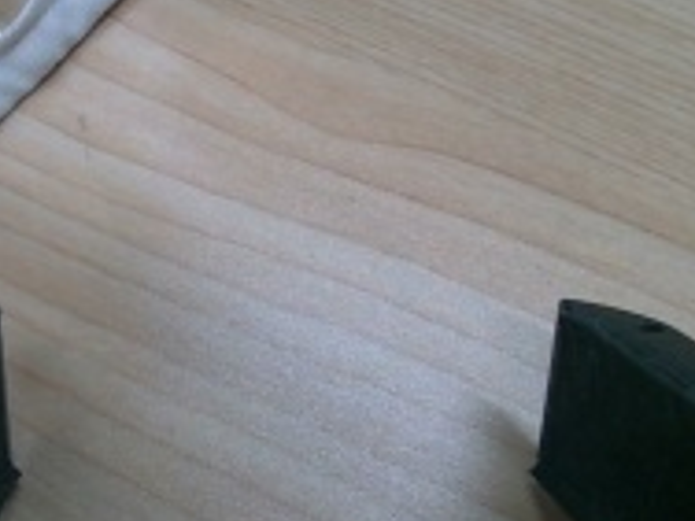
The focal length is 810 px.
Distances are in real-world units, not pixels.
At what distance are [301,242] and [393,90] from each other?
0.036 m

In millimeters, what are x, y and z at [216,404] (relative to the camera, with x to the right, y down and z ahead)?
(-21, 23, 128)

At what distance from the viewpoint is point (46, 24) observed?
15.0cm

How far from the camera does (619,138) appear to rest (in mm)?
154

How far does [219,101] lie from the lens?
15.3 centimetres

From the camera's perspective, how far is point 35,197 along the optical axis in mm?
141

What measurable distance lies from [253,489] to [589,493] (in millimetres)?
52

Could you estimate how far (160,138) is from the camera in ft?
0.486

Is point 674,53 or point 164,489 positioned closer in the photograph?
point 164,489

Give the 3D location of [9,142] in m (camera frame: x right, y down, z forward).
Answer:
(-0.063, -0.022, 0.144)

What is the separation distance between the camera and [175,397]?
0.127m

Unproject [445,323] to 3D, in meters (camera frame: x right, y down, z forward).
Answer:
(0.015, 0.010, 0.137)

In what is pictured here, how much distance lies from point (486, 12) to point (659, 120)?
0.038 meters

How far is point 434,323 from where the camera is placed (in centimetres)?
13.7

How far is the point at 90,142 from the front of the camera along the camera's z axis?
0.147 metres

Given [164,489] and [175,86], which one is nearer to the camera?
[164,489]

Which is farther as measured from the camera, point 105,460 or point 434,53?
point 434,53

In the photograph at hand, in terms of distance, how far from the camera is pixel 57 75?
15.1cm

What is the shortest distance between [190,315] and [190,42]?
0.059 meters

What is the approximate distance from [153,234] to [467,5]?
7.7 centimetres
